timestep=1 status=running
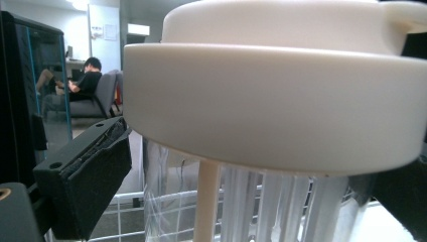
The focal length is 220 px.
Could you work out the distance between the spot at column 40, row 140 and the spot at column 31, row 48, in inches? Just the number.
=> 18.2
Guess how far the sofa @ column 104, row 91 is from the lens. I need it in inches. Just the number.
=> 130.2
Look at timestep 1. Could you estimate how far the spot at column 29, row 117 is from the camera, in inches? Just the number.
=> 40.3
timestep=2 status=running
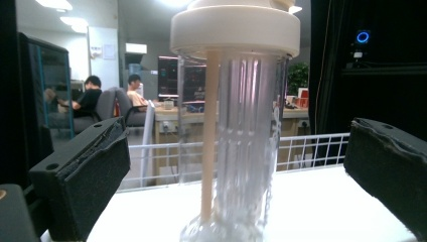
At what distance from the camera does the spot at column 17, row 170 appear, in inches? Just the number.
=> 41.1
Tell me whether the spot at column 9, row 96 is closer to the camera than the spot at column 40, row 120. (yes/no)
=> yes
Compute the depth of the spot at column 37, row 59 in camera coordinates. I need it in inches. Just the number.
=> 44.3
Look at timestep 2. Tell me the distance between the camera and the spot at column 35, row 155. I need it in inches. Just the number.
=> 43.0
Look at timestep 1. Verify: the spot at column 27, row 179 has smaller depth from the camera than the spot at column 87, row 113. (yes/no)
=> yes
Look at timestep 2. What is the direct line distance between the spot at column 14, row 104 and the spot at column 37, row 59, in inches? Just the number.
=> 11.3
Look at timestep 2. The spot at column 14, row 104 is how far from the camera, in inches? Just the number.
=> 38.5
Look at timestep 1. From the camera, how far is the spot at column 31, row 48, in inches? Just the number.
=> 42.4
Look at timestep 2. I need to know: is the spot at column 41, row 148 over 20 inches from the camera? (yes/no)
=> yes
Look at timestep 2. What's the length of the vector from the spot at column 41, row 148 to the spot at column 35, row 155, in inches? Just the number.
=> 1.7
